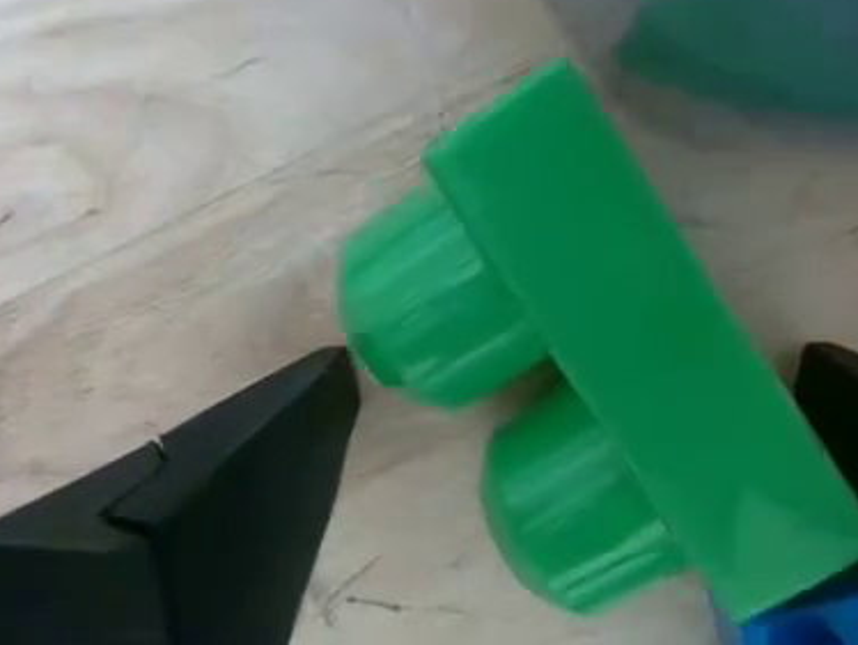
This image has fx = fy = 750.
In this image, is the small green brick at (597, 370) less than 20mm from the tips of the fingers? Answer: no
